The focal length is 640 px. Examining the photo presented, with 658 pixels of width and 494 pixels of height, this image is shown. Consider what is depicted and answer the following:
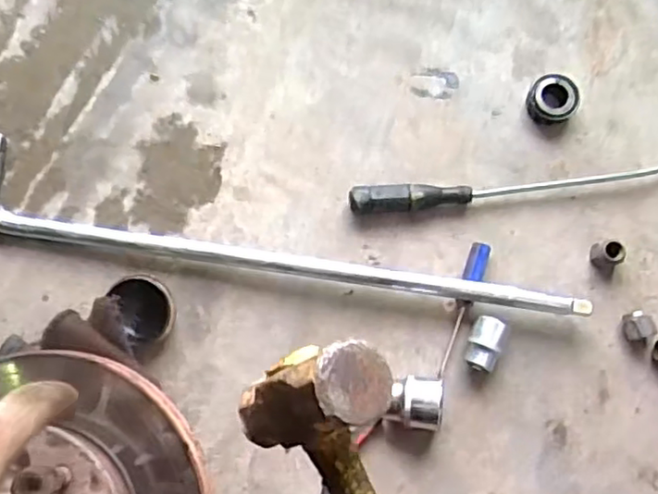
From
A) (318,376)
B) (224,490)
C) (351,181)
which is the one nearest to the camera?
(318,376)

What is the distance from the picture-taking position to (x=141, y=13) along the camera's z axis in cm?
57.3

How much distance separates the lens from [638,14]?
0.59 metres

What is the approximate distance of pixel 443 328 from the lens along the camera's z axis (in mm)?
520

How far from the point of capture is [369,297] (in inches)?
20.71

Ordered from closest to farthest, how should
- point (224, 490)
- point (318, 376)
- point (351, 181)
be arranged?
point (318, 376), point (224, 490), point (351, 181)

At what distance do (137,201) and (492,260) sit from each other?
30.4 centimetres

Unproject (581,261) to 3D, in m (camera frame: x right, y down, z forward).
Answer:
(0.211, 0.012, 0.536)

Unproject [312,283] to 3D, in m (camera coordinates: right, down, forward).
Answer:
(-0.014, 0.030, 0.533)

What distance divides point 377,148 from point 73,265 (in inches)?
10.73

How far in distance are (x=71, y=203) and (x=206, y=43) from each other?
182mm

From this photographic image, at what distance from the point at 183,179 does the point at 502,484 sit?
0.36 meters

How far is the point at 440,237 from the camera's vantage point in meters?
0.54

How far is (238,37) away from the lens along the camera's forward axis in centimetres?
57.0

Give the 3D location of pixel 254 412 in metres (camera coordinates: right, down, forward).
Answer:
(-0.044, 0.097, 0.375)

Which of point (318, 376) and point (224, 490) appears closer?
point (318, 376)

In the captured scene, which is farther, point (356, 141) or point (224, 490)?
point (356, 141)

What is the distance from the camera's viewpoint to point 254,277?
1.745 ft

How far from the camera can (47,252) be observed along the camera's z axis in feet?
1.73

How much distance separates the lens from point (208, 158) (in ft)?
1.81

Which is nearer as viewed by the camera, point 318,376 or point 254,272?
point 318,376

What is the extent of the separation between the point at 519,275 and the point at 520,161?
100 millimetres

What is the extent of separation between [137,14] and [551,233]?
1.345 feet
